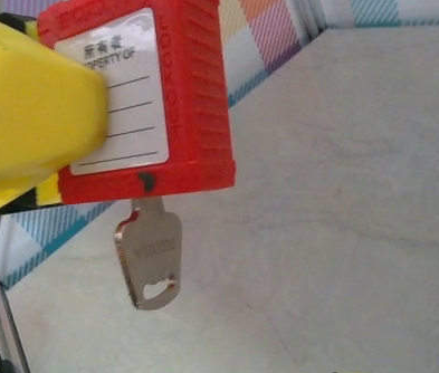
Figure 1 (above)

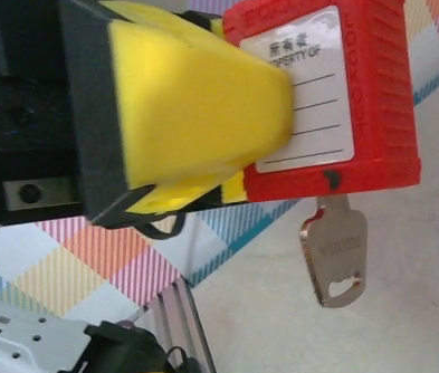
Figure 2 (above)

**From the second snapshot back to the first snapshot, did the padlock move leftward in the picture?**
yes

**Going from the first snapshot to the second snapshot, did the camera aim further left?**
yes

